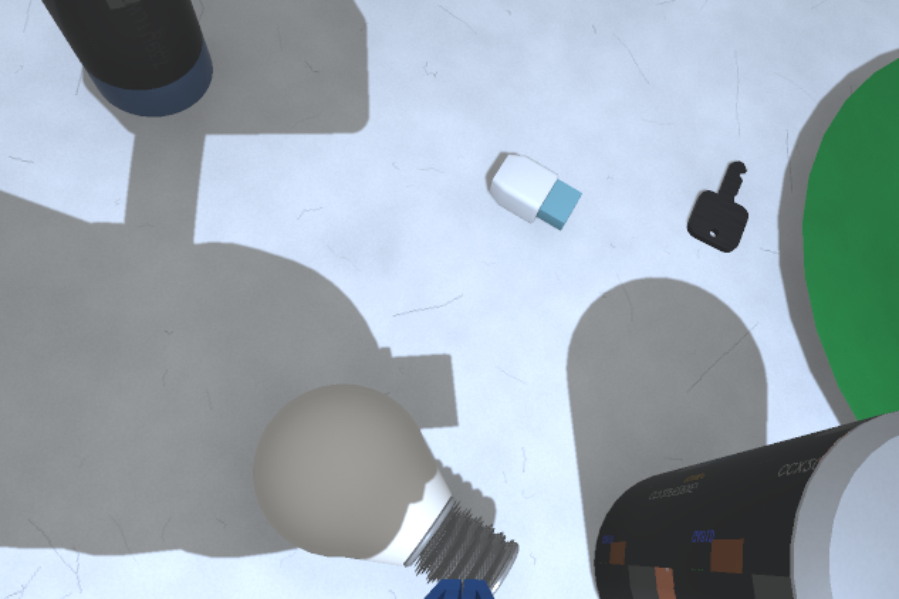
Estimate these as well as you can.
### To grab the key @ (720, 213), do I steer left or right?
Right

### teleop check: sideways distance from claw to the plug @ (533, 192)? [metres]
Right 0.016 metres

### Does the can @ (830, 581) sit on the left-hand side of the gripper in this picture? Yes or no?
No

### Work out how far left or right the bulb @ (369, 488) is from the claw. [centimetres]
Left 2.9 centimetres

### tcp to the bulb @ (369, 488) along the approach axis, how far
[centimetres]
About 4.9 centimetres

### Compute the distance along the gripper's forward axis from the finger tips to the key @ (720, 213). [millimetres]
About 169 millimetres

